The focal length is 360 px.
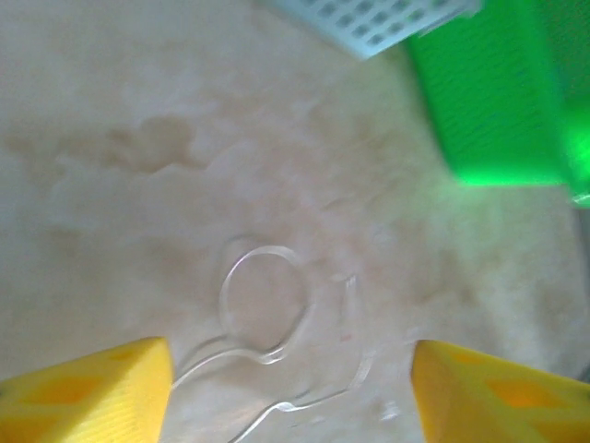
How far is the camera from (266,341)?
0.188 metres

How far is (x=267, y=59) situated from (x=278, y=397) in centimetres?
19.0

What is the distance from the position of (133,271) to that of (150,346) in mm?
78

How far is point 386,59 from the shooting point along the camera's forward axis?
0.288 meters

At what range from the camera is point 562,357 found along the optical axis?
424 mm

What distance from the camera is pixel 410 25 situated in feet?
0.748

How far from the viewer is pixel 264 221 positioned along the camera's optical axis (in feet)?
0.649

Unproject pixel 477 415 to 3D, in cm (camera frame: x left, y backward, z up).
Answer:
(-3.4, -6.4, -3.4)

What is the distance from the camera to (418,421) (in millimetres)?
252

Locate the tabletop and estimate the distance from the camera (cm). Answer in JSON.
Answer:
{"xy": [138, 137], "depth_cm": 16.3}

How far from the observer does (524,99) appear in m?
0.234

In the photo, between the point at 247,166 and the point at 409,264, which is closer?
the point at 247,166

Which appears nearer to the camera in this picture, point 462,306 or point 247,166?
point 247,166

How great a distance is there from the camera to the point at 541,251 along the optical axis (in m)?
0.429

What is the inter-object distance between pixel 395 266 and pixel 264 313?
0.115m

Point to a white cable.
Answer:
(270, 357)

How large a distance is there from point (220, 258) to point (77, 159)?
0.248ft

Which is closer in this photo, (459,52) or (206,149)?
(206,149)

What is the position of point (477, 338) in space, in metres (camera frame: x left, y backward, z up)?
(-0.164, -0.313, -0.099)
